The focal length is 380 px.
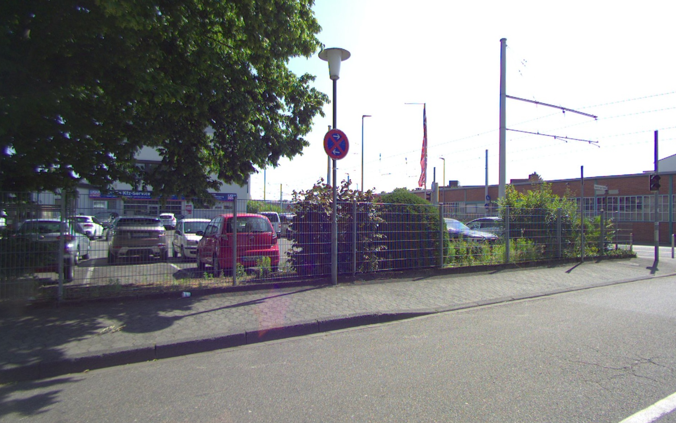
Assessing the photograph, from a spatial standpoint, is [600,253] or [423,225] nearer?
[423,225]

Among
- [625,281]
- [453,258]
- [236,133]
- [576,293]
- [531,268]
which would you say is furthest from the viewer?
[453,258]

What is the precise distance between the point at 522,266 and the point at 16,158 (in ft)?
36.3

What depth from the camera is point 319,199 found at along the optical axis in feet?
28.7

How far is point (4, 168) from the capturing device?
6203 millimetres

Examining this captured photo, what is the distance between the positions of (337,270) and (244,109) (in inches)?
146

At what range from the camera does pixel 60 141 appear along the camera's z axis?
652cm

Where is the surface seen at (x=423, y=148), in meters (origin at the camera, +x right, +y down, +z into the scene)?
(4.84, -3.44, 21.62)

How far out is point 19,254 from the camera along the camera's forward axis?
665 cm

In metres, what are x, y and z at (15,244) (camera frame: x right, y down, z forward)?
(-6.15, 0.61, 7.20)

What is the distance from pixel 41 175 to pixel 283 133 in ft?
15.6

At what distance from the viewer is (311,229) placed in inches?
327

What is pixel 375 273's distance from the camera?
8111 millimetres

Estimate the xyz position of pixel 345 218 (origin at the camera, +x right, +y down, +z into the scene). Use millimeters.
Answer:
(186, 172, 9444)

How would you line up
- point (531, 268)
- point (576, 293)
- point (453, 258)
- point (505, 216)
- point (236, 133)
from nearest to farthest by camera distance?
point (236, 133), point (576, 293), point (531, 268), point (453, 258), point (505, 216)

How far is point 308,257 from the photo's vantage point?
321 inches

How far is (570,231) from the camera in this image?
13766 millimetres

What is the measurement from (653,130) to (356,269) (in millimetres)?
12744

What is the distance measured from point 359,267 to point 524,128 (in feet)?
49.5

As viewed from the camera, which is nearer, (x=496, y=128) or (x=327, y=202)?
(x=327, y=202)

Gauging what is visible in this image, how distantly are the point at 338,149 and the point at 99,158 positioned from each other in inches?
171

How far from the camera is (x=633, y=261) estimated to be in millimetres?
12108

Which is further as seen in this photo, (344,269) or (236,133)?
(344,269)
